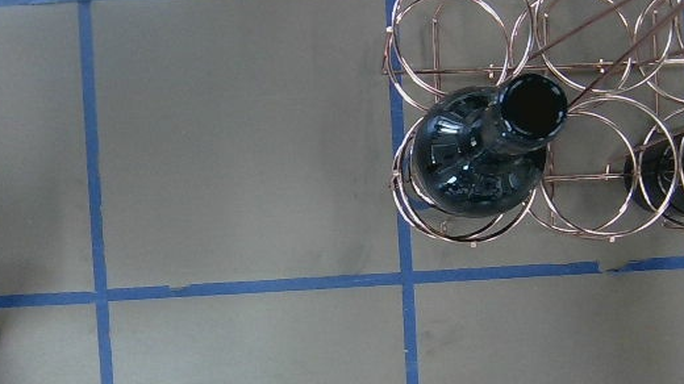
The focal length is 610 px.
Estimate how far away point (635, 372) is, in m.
0.486
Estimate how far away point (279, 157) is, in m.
0.481
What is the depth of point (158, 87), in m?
0.480
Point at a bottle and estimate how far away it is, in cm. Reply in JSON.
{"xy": [479, 157], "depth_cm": 30.2}
